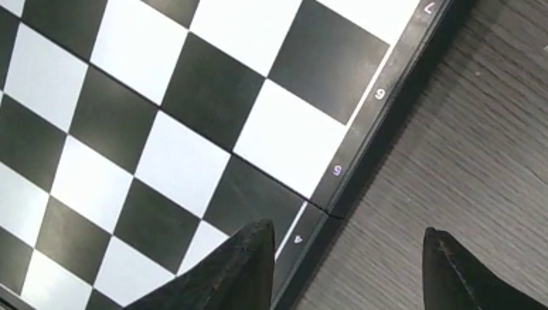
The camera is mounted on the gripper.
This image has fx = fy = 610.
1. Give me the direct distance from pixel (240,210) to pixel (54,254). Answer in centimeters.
Roughly 9.7 cm
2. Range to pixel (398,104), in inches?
Roughly 7.7 in
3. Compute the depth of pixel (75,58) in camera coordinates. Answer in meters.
Roughly 0.240 m
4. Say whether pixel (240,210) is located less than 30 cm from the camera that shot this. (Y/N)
Y
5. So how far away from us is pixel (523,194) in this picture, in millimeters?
Roughly 204 mm
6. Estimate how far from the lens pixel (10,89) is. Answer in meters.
Roughly 0.258 m
